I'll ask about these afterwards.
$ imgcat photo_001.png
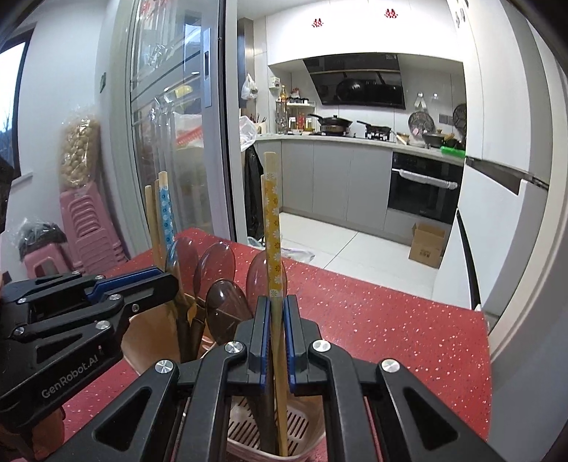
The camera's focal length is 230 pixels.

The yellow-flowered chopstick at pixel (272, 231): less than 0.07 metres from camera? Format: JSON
{"value": false}

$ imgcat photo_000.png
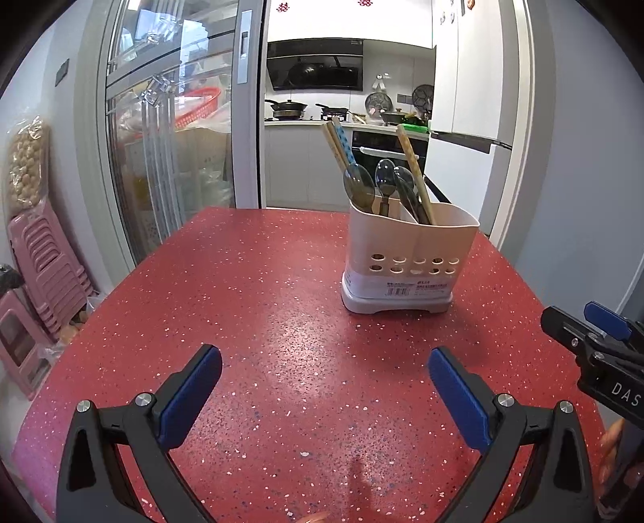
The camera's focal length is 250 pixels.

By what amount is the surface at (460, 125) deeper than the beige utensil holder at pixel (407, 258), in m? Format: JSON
{"value_m": 0.46}

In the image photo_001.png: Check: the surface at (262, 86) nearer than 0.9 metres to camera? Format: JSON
{"value": false}

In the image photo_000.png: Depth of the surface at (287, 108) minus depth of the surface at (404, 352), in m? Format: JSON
{"value_m": 1.54}

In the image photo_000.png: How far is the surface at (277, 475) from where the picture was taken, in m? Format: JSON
{"value_m": 0.15}

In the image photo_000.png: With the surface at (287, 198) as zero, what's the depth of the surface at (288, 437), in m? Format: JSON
{"value_m": -1.95}

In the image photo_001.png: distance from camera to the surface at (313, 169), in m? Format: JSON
{"value_m": 1.99}

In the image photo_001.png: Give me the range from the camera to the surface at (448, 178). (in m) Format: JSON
{"value_m": 1.29}

